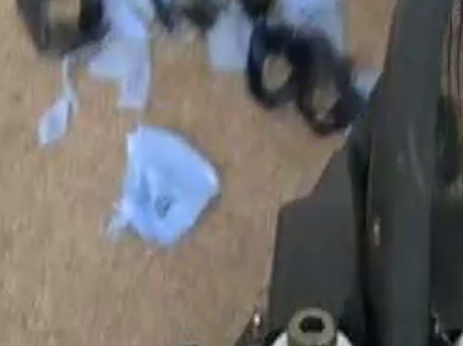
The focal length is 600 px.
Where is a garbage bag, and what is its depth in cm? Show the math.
Location: (170, 183)
Edge pixels: (125, 180), (212, 200)
Span in pixels = √((212 - 125)² + (200 - 180)²) = 89 px
Physical span ≈ 5.5 cm
Depth = focal length · physical span / span in pixels = 600 · 5.5 / 89 = 37.1 cm
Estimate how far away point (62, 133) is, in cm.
37.4
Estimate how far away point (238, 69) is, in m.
0.417
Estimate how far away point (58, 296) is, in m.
0.355
